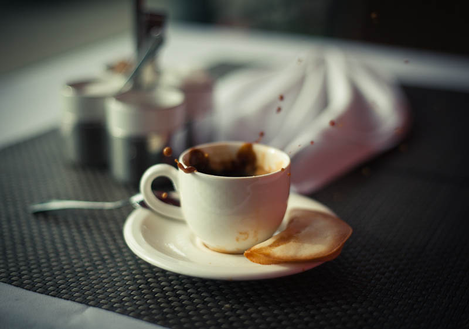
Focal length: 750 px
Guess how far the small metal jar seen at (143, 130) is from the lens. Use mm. 510 mm.
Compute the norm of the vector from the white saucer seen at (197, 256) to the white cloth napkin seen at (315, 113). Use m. 0.227 m.
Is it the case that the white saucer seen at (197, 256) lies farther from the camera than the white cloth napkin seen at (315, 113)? No.
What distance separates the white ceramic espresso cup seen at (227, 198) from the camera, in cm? 40.7 cm.
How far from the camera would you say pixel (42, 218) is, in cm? 48.1 cm.
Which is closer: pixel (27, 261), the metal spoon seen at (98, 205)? Pixel (27, 261).
